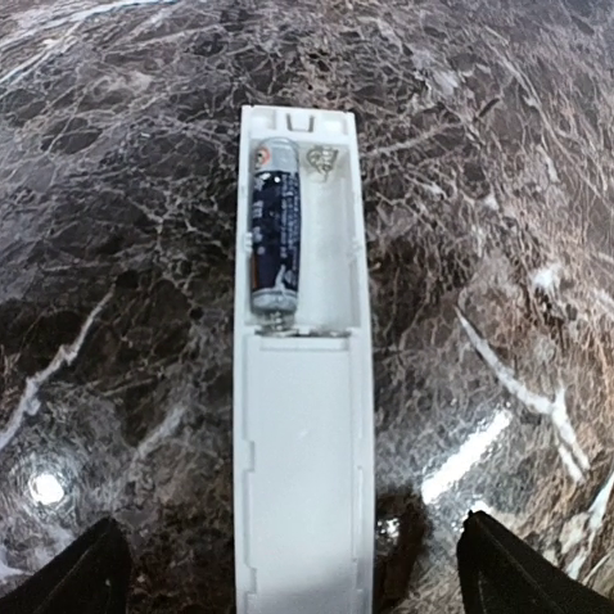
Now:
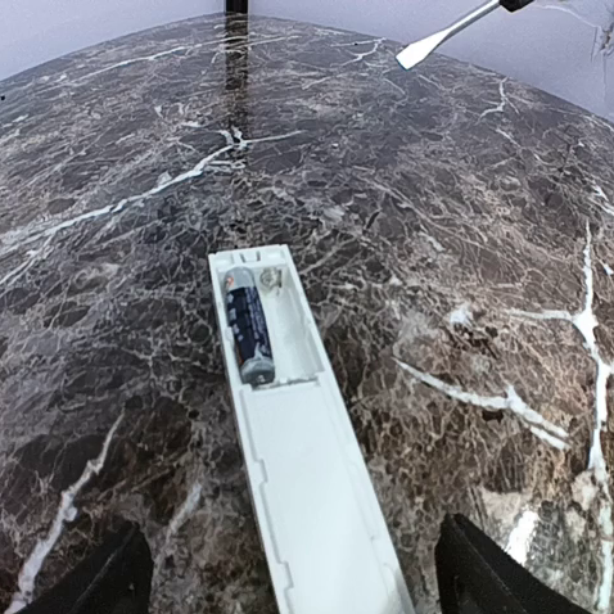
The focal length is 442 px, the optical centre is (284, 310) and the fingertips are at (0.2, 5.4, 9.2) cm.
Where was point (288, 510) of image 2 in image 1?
[269, 507]
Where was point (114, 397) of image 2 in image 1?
[106, 266]
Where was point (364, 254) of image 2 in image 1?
[466, 151]
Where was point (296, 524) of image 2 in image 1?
[272, 525]
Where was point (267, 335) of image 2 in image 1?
[298, 252]
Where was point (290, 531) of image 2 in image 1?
[264, 531]
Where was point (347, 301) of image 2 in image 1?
[427, 209]
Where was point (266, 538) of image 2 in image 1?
[235, 532]
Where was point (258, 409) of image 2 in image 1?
[263, 367]
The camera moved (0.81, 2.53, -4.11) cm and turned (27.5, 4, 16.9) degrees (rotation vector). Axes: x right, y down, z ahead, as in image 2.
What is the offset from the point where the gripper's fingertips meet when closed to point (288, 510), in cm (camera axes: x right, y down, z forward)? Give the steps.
In image 1: (269, 507)
Lens distortion: large, but it mostly cancels out here
With the camera's turn undone = (269, 507) rotated by (-27.5, -4, -16.9) degrees = (350, 861)
Shift in y = 861 - 510 = 351 px
Pixels from centre = 861 - 310 = 551 px
Depth = (focal length × move down - pixels from centre × move ahead) / shift = (442 × 2.53 - 551 × (-4.11)) / 351 = (1118.26 - (-2264.61)) / 351 = 3382.87 / 351 = 9.6 cm
Right of the camera ≈ 0.1 cm
Down from the camera ≈ 4.7 cm
From the fingertips = (right, down, depth) - fingertips = (0.1, 4.7, 9.6) - (0.2, 5.4, 9.2) = (-0.1, -0.7, 0.4) cm
If I closed now, would that point be between the fingertips? maybe
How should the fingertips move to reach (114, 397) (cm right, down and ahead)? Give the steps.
In image 1: (106, 266)
Lens distortion: large, but it mostly cancels out here
With the camera's turn undone = (106, 266) rotated by (-27.5, -4, -16.9) degrees = (76, 556)
Shift in y = 556 - 397 = 159 px
Pixels from centre = 556 - 310 = 246 px
Depth = (focal length × move down - pixels from centre × move ahead) / shift = (442 × 2.53 - 246 × (-4.11)) / 159 = (1118.26 - (-1011.06)) / 159 = 2129.32 / 159 = 13.4 cm
Right of the camera ≈ -5.5 cm
Down from the camera ≈ 2.8 cm
From the fingertips = (right, down, depth) - fingertips = (-5.5, 2.8, 13.4) - (0.2, 5.4, 9.2) = (-5.7, -2.6, 4.2) cm
If I closed now, would that point be between the fingertips? no
